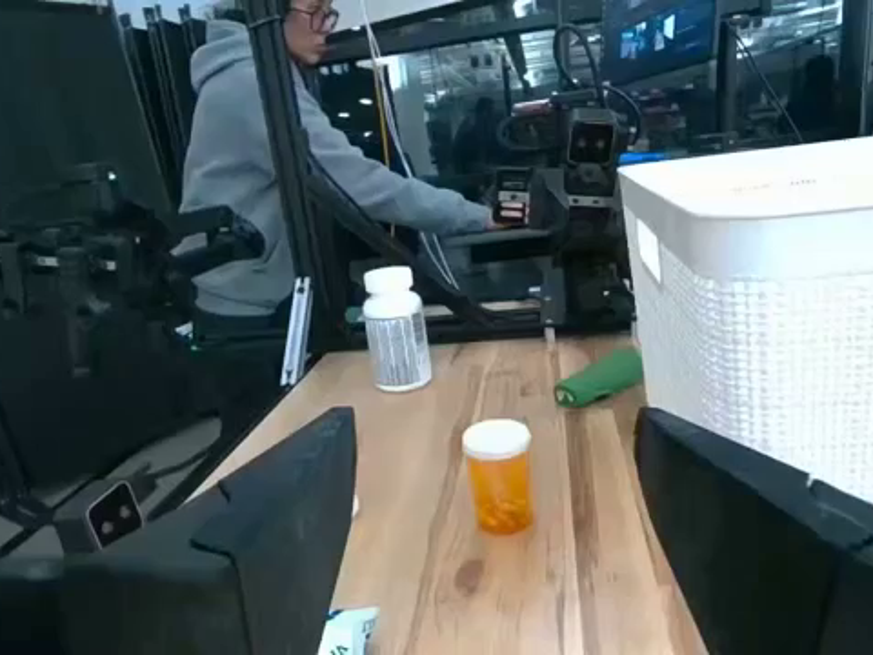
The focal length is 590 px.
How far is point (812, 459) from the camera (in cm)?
23.1
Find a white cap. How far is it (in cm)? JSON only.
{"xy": [497, 439], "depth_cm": 38.4}
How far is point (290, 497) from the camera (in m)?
0.07
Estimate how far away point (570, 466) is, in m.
0.46
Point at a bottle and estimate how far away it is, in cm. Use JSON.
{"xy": [391, 310], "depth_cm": 62.1}
